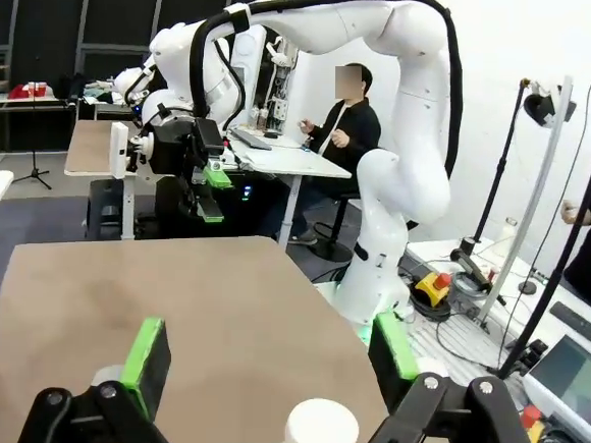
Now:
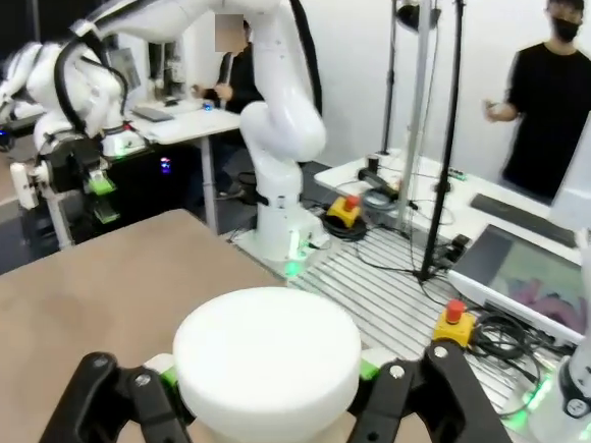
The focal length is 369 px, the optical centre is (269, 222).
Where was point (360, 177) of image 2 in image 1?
[452, 258]
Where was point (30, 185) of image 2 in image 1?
[127, 152]
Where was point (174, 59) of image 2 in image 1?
[280, 95]
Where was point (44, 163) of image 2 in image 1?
[150, 135]
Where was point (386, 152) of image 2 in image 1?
[479, 239]
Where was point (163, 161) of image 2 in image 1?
[247, 189]
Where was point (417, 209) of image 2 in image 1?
[504, 304]
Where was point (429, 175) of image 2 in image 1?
[519, 274]
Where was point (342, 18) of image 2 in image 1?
hidden
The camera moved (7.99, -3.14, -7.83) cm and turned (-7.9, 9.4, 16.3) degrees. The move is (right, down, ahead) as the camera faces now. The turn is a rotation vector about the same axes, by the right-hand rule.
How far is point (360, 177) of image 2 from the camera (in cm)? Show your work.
Same point in image 1: (452, 258)
Lens distortion: too large to triangulate
Depth by eye ≈ 124.2 cm
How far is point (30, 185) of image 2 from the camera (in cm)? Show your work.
Same point in image 1: (127, 152)
Lens distortion: too large to triangulate
Depth by eye ≈ 49.8 cm
